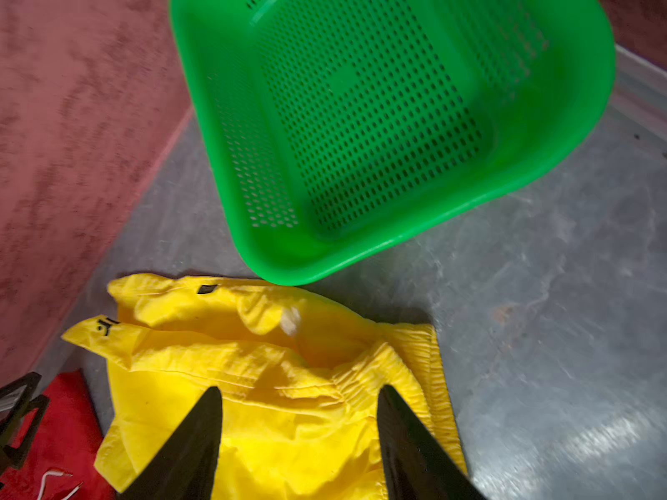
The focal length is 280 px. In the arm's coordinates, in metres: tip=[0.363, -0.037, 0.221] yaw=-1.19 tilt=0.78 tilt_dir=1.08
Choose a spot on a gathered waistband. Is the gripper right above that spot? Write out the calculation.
Gathered waistband: pixel (398, 359)
Where the gripper would land: (409, 317)
Error right in the image: about 0.006 m (measured parallel to the ground, though from here the point appears left of the landing spot)
Error up in the image: about -0.017 m
Image right, in the arm's axes = (cos(yaw), sin(yaw)) = (cos(-1.19), sin(-1.19)) = (0.372, -0.928)
Image up, in the arm's axes = (-sin(yaw), cos(yaw)) = (0.928, 0.372)
Move = error right * image right + error up * image up = 0.006 * (0.372, -0.928) + (-0.017) * (0.928, 0.372) = (-0.014, -0.012) m
Goal = tip + move = (0.363, -0.037) + (-0.014, -0.012) = (0.349, -0.049) m
Distance to move = sqrt((-0.014)^2 + (-0.012)^2) = 0.018 m
Lined up (within 0.02 m)? 0.018 < 0.02, so yes
